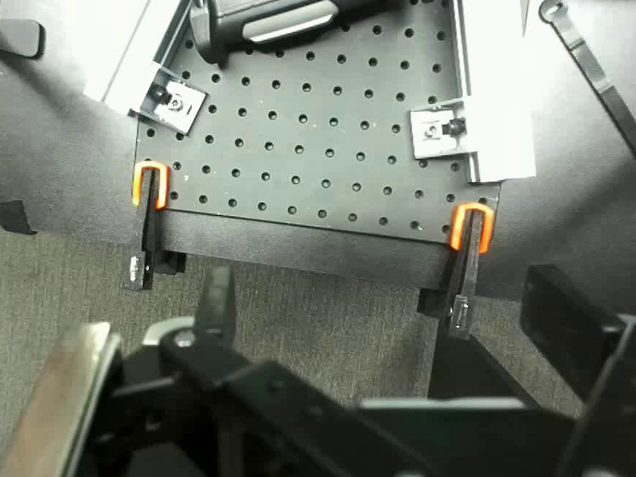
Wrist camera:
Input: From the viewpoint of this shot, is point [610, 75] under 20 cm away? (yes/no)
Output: No
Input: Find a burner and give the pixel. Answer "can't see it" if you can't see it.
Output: can't see it
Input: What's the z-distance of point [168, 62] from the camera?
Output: The distance from the camera to point [168, 62] is 43.7 cm.
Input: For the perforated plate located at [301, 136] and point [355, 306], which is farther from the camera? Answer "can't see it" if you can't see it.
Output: In this photo, of the perforated plate located at [301, 136] and point [355, 306], the more distant one is point [355, 306].
